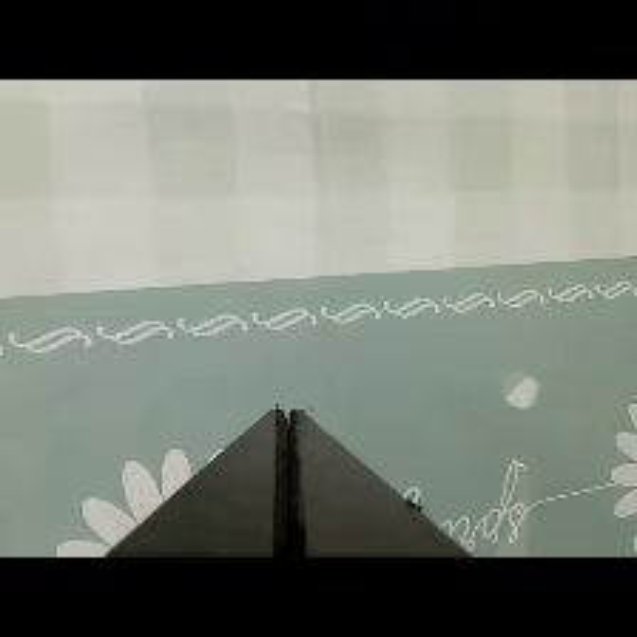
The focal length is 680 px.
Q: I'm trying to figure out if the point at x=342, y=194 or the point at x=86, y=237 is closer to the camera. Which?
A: It's the point at x=86, y=237.
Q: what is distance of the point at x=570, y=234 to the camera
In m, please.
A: Roughly 0.390 metres from the viewpoint.
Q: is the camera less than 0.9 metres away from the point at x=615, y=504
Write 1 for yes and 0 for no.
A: 1
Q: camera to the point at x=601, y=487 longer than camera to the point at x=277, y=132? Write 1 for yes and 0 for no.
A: 1
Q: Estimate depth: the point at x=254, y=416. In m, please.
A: Roughly 0.318 metres from the viewpoint.
